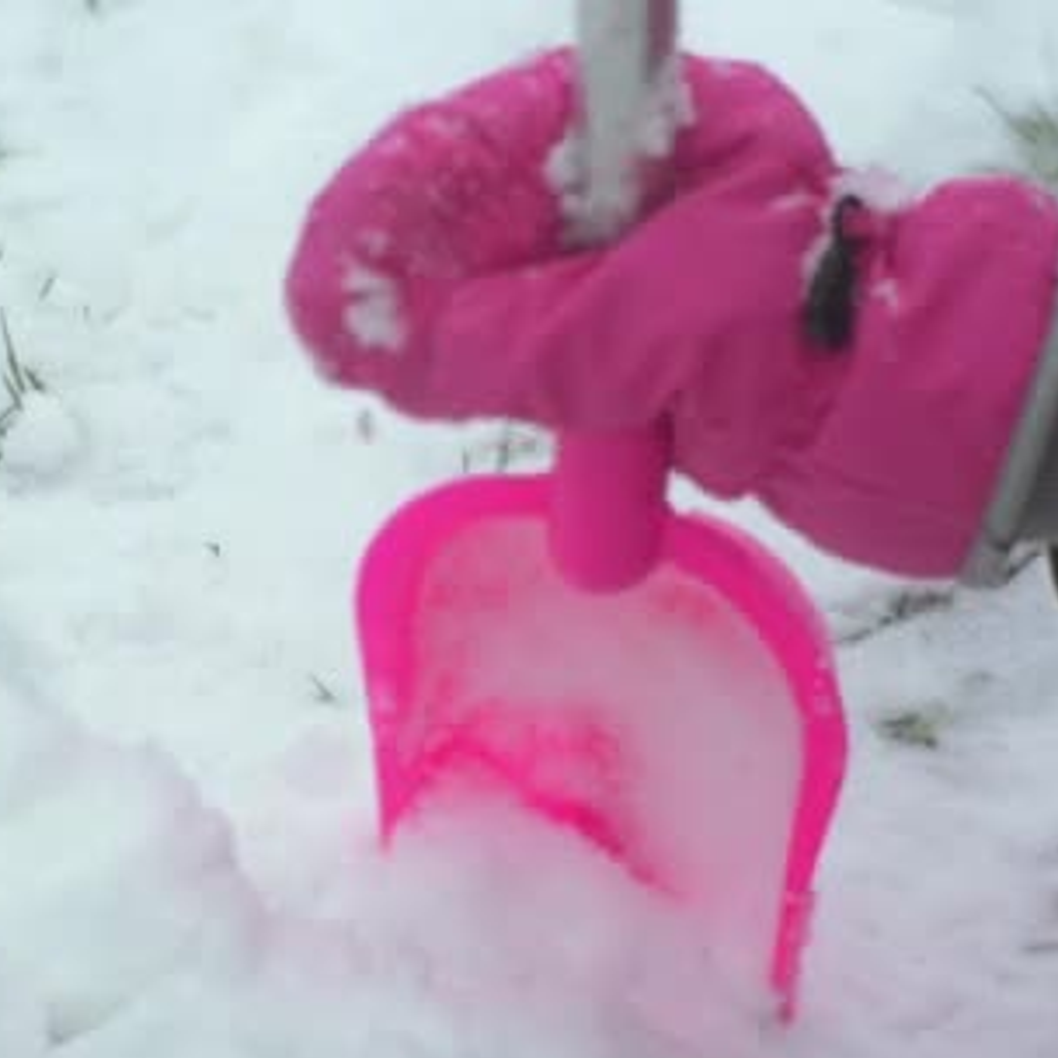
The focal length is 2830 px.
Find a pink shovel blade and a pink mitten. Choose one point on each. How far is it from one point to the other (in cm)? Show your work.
Pink shovel blade: at (610, 708), depth ~ 70.4 cm
Pink mitten: at (697, 304), depth ~ 55.9 cm
Offset across the image ~ 8.6 cm
Depth offset = 70.4 - 55.9 = 14.5 cm
Total distance = sqrt(offset across the image**2 + depth offset**2) = sqrt(8.6**2 + 14.5**2) = 16.9 cm
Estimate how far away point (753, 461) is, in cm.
58.8
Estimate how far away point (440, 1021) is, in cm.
65.8
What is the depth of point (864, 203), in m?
0.581
